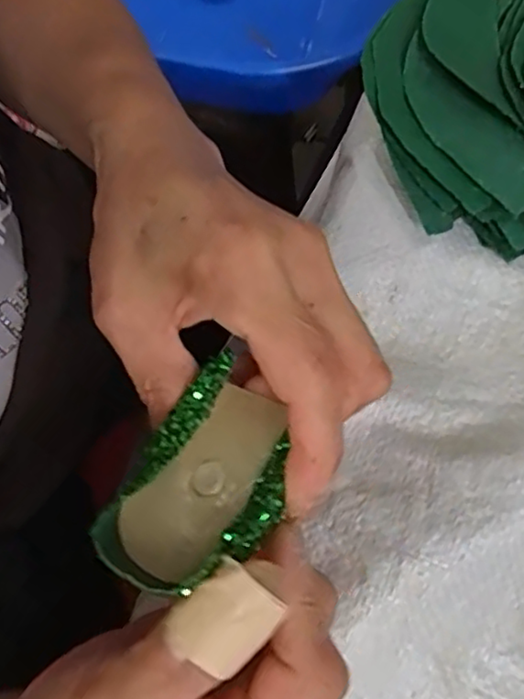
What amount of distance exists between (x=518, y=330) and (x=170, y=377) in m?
0.161

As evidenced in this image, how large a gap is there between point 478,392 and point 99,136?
7.01 inches

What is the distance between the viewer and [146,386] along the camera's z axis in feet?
0.668

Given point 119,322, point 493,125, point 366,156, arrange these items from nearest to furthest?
point 119,322 < point 493,125 < point 366,156

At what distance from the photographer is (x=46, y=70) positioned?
247mm

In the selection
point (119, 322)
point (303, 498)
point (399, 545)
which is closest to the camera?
point (303, 498)

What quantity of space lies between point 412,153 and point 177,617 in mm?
209

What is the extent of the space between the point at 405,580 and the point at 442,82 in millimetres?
209

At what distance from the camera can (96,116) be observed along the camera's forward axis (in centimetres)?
22.4

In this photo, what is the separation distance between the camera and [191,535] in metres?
0.177

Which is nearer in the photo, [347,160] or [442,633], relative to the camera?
[442,633]

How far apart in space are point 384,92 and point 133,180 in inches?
5.68

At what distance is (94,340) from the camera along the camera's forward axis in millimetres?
374

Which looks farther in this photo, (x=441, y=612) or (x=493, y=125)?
(x=493, y=125)

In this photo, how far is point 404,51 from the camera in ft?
0.959

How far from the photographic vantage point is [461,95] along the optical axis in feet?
0.914

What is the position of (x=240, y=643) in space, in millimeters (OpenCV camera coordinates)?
(-5, 69, 157)

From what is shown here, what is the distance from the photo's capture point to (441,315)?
0.284 metres

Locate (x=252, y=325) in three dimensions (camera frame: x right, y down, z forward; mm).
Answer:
(-2, -6, 170)

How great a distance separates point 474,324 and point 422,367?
32 mm

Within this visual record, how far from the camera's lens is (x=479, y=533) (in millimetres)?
232

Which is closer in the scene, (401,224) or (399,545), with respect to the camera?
(399,545)

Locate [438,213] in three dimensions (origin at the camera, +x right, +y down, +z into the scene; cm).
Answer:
(7.7, -5.9, 27.8)
